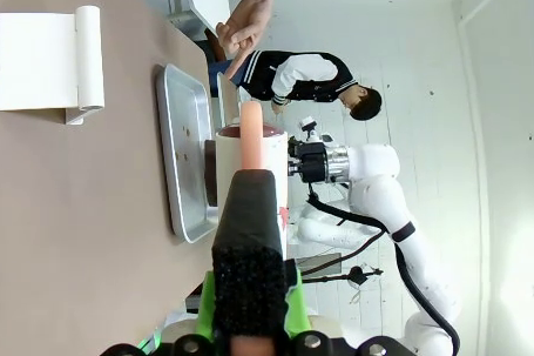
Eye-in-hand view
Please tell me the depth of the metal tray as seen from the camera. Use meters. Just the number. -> 0.968
